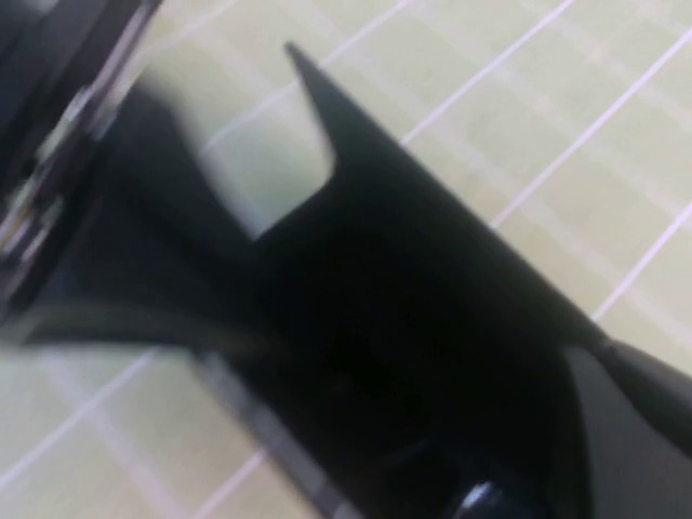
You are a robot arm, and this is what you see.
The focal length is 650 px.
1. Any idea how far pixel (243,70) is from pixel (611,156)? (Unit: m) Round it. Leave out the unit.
0.15
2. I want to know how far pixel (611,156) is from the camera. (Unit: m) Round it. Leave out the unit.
0.26
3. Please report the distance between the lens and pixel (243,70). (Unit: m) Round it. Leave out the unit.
0.27
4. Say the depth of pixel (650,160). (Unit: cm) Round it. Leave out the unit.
26
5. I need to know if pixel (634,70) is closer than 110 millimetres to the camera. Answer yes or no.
no
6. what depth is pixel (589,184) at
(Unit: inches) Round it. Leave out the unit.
10
